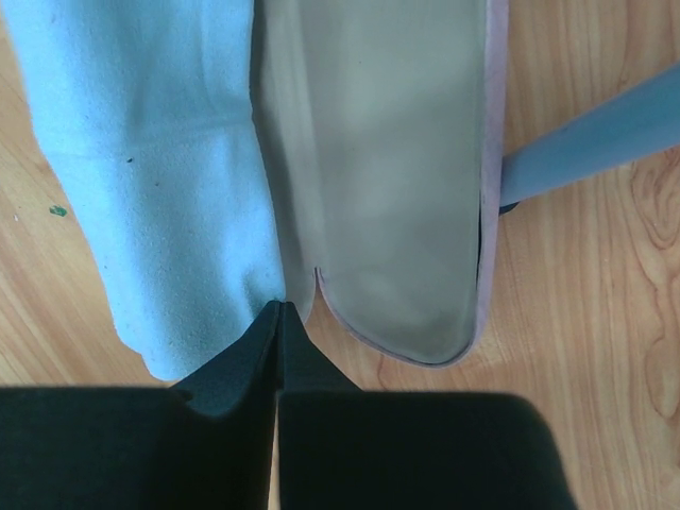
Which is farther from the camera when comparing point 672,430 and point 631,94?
point 672,430

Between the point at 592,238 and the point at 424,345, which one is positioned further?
the point at 592,238

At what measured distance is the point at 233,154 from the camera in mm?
129

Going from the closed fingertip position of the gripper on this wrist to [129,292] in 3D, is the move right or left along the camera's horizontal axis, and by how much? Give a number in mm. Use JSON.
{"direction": "left", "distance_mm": 37}

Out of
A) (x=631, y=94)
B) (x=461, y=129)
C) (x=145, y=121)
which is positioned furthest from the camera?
(x=461, y=129)

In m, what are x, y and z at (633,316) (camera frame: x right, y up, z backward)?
(0.114, -0.024, -0.189)

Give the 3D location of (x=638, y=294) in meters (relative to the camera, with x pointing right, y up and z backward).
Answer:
(0.113, -0.015, -0.185)

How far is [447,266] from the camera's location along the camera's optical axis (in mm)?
141

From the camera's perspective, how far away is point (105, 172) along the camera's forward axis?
105 mm

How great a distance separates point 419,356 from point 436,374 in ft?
0.178

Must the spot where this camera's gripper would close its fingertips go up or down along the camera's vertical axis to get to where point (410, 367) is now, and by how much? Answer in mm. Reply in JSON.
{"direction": "down", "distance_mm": 28}

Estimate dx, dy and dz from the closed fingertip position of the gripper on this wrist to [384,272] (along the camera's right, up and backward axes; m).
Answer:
(0.034, 0.013, -0.010)

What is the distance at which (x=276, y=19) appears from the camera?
0.444 feet

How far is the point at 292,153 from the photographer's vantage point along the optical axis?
0.151m

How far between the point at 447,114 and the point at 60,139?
0.101m

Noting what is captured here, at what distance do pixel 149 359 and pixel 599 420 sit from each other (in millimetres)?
193

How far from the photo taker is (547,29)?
0.472 ft

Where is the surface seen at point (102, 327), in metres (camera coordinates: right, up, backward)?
(-0.098, -0.030, -0.180)

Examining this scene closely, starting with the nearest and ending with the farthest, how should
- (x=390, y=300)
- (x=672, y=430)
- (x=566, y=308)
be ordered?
(x=390, y=300) < (x=566, y=308) < (x=672, y=430)

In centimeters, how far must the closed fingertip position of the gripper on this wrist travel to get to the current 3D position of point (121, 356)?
8.6

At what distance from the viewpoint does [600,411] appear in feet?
0.684

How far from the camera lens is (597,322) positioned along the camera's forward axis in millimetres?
189

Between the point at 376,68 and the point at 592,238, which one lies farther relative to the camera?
the point at 592,238

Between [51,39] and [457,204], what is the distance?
10.9cm

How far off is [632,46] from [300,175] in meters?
0.110

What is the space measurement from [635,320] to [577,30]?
11.3cm

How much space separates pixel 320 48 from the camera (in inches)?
5.50
